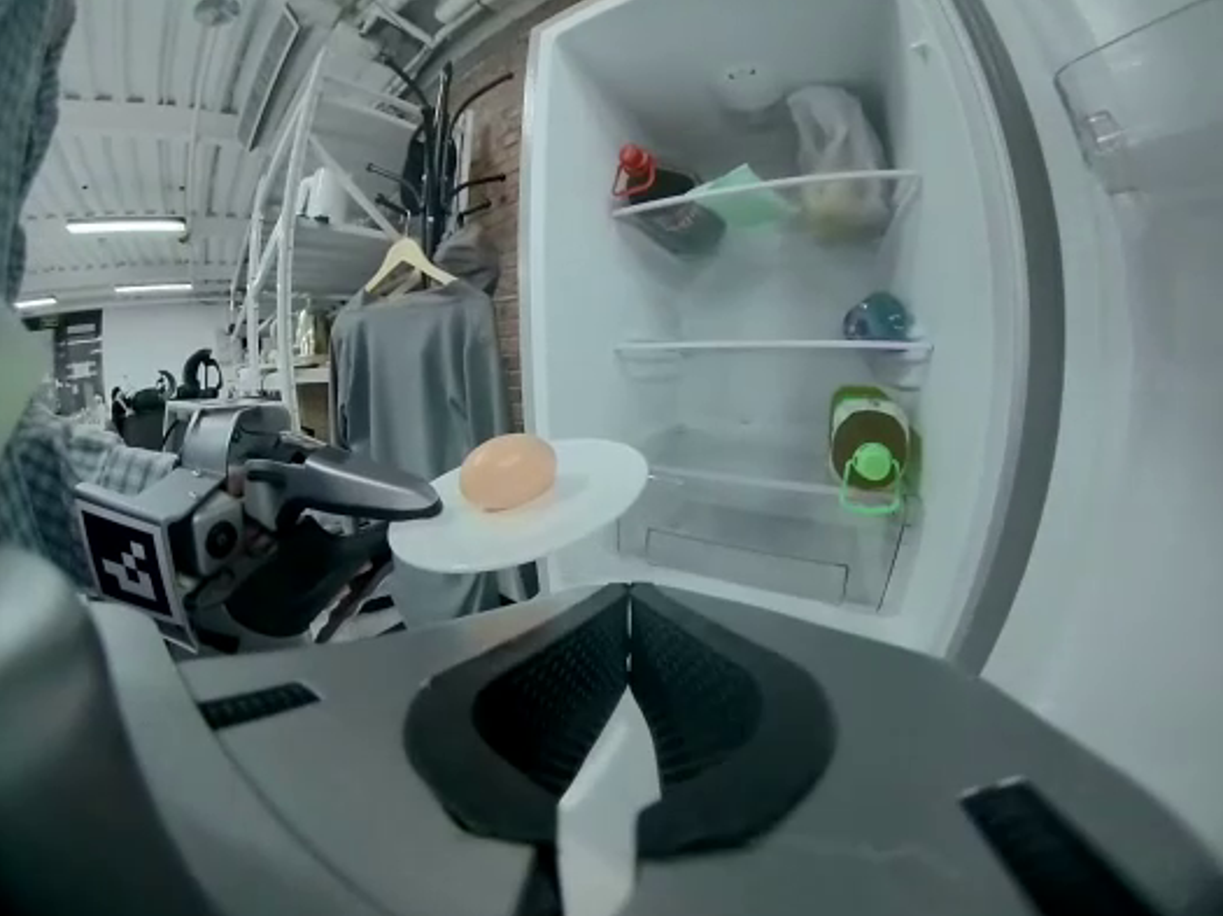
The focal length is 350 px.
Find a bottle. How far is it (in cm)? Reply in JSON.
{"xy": [688, 227], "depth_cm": 54.8}
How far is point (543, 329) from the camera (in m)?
0.385
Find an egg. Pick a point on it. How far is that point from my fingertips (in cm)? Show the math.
Where the fingertips would meet: at (609, 586), depth ≈ 10.7 cm
Egg: at (513, 467), depth ≈ 18.1 cm
Ahead = object depth - fingertip depth = 18.1 - 10.7 = 7.4 cm
Right of the fingertips ≈ -5.5 cm
Down from the fingertips ≈ -2.8 cm
Distance = √(ahead² + right² + down²) = √(7.4² + (-5.5)² + (-2.8)²) = 9.6 cm
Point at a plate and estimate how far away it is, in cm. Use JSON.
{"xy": [578, 504], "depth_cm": 17.7}
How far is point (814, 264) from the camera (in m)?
0.592
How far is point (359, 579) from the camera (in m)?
0.149
